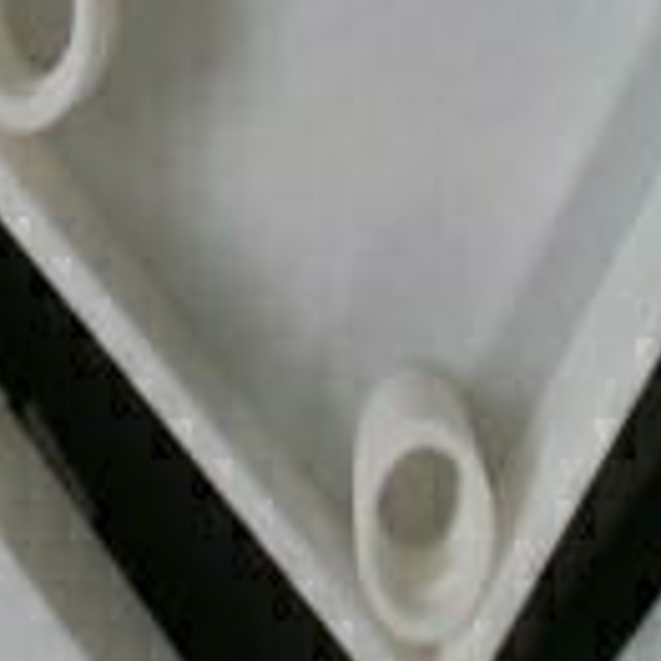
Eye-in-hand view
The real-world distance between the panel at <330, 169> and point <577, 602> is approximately 0.098 m.
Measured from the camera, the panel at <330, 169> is 0.200 m away.
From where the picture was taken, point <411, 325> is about 0.207 m away.
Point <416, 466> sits 0.214 m from the camera.
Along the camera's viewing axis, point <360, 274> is 0.205 m out.
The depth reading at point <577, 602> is 0.223 m.
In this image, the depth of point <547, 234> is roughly 0.204 m.
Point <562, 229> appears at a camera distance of 0.204 m.
